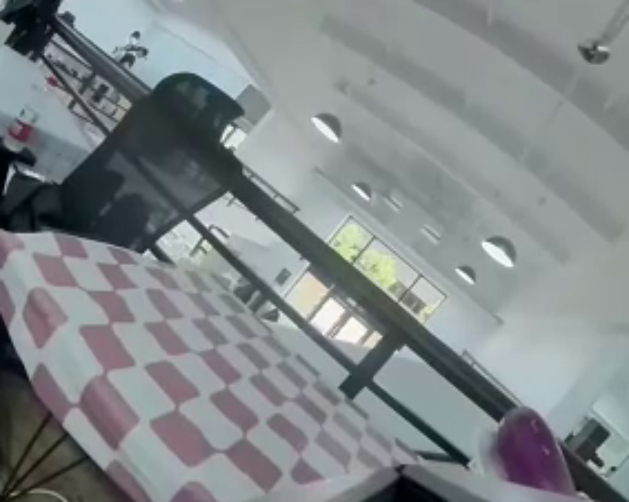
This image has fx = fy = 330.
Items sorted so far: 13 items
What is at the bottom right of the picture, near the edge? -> It is a shiny, rounded purple object.
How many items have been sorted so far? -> So far, 13 items have been sorted.
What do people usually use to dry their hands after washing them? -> A towel.
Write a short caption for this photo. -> A tilted view of a bright indoor space with a checkered cloth in front of a dark railing.
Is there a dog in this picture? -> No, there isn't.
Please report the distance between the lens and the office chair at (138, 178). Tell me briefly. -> Estimated at 1068 mm.
